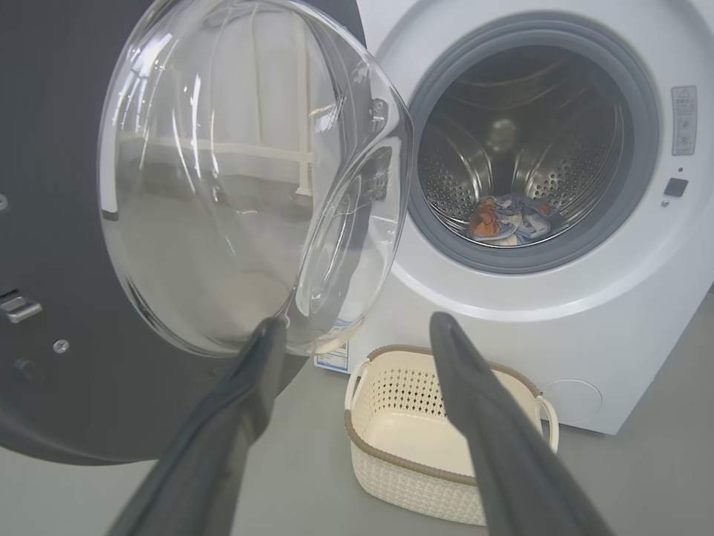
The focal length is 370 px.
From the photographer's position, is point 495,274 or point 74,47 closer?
point 74,47

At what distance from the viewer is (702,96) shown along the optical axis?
37.0cm

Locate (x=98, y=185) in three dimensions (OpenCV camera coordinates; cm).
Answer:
(-12.4, -3.9, 17.2)

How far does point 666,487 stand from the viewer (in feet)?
1.759

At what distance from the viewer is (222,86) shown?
0.695 ft

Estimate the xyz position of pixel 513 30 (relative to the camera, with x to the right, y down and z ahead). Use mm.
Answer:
(178, -271, 394)

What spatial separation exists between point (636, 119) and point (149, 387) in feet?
1.799

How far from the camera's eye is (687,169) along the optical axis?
408 millimetres

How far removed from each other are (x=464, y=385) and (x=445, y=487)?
1.423 feet

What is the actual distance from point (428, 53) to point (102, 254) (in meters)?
0.417

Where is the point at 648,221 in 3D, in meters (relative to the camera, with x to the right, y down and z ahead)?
(0.378, -0.060, 0.448)

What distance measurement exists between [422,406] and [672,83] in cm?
57.4

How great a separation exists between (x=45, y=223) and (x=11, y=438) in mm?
105

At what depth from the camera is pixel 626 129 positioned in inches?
16.65

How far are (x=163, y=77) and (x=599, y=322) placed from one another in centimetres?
58.7

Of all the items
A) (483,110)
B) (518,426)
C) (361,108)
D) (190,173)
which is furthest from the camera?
(483,110)

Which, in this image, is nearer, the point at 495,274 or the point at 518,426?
the point at 518,426

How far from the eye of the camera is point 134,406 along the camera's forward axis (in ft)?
0.738

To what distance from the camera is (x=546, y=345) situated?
0.553 meters

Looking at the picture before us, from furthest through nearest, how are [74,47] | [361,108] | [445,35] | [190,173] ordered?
[445,35] > [361,108] > [190,173] > [74,47]

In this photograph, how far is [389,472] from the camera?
1.464 ft

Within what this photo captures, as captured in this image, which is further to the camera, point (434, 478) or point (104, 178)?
point (434, 478)

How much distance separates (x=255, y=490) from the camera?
1.701ft
